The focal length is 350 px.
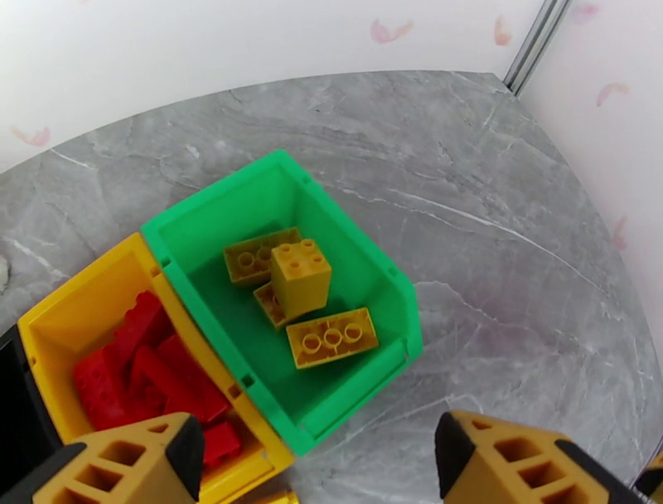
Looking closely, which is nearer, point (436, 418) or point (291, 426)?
point (291, 426)

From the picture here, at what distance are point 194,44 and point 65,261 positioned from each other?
26.9 centimetres

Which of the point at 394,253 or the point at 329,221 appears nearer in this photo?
the point at 329,221

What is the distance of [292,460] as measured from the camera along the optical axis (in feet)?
0.66

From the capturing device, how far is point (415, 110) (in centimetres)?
41.3

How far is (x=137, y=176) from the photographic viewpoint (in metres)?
0.32

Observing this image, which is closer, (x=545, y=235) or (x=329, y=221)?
(x=329, y=221)

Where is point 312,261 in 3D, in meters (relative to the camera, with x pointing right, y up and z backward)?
(-0.005, -0.001, -0.230)

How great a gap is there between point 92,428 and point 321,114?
0.39 meters

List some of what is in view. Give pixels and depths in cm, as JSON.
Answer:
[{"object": "green bin", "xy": [249, 198], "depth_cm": 25.8}, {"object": "yellow bin", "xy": [79, 312], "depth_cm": 20.2}]

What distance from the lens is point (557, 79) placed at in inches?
16.73

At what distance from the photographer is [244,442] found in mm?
211

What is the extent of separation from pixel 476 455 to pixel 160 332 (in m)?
0.23

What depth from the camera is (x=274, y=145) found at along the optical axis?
1.165 ft

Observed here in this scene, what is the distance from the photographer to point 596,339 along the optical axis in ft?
1.00

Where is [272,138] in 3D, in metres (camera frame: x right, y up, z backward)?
(-0.053, 0.131, -0.359)

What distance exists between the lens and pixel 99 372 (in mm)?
184

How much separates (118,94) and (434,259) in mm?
400
